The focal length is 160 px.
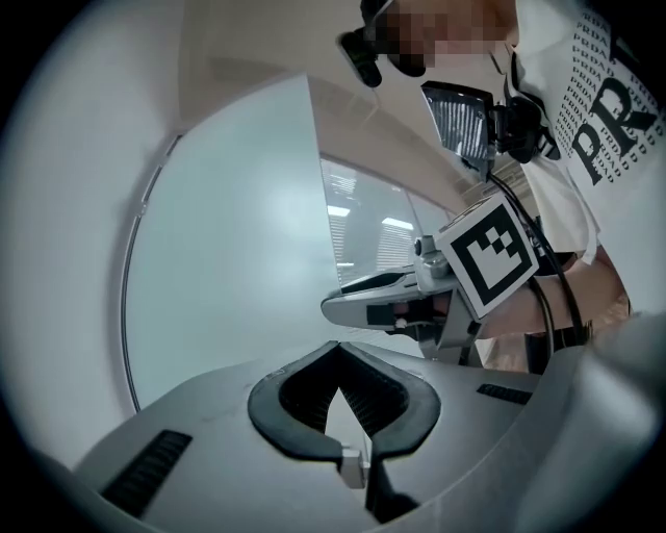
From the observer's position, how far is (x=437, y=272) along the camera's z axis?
4.52 inches

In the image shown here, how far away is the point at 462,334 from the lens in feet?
0.351

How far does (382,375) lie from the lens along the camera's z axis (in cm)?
6.4

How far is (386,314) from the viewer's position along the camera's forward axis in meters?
0.135

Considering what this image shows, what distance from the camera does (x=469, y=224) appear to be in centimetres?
8.8

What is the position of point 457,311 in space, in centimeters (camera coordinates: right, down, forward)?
(10.1, 3.8, 10.6)

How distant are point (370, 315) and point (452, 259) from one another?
84mm

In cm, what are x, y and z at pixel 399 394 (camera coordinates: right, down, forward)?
(2.8, 5.5, 5.3)

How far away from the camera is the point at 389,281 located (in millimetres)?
170

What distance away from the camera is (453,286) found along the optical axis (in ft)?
0.337

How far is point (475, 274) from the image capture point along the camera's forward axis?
0.090m

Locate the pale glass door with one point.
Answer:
[230,239]
